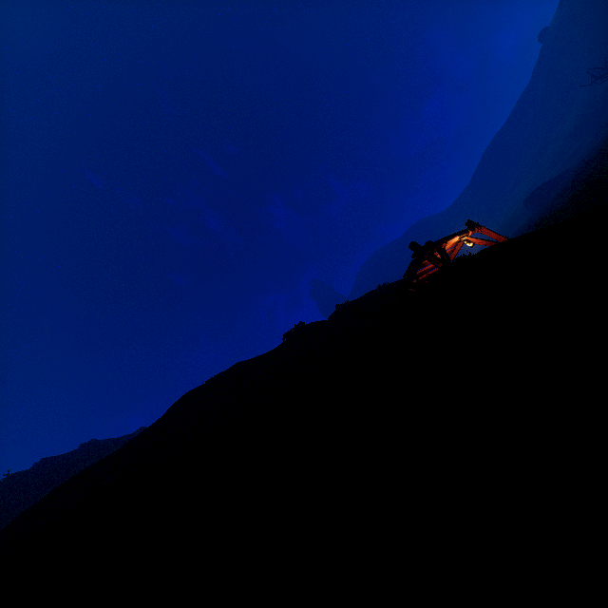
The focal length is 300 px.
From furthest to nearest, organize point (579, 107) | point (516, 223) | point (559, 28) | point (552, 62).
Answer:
point (552, 62) → point (559, 28) → point (579, 107) → point (516, 223)

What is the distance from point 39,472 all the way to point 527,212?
76.1 metres

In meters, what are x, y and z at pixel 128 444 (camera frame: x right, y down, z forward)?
(-5.96, 4.77, 10.34)

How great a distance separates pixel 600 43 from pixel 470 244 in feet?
240

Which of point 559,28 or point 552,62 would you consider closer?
point 559,28

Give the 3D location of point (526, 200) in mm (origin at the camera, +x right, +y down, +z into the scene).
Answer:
(36251, -16773, 49469)

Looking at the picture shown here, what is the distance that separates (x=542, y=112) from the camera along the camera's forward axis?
78250 mm

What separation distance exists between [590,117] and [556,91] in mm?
27056

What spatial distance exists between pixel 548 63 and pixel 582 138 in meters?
35.4

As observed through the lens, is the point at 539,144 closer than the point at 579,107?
No

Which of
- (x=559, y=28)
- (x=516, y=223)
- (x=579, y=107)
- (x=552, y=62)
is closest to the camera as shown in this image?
(x=516, y=223)

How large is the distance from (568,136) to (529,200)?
2147cm

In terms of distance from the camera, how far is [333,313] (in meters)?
16.3

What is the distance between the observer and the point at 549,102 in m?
74.8

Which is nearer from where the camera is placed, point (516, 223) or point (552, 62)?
point (516, 223)

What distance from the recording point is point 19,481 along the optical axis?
2536 centimetres

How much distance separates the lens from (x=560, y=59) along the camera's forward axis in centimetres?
6638

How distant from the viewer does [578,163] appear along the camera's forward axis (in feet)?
133

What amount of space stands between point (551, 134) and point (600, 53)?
18.4 metres

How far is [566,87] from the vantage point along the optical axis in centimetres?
6662

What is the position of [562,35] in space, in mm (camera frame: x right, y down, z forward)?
(54287, -56279, 63750)

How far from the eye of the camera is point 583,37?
56812 millimetres

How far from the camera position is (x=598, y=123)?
50000mm
